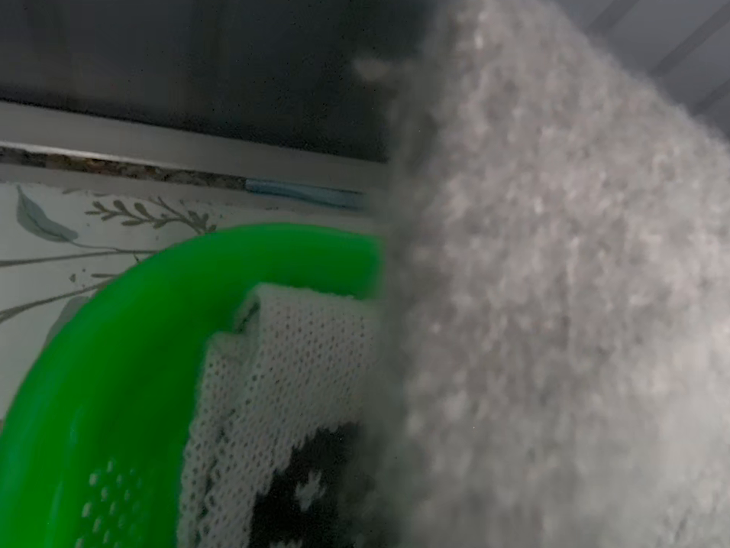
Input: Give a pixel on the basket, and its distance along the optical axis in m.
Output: (39, 419), 0.15 metres
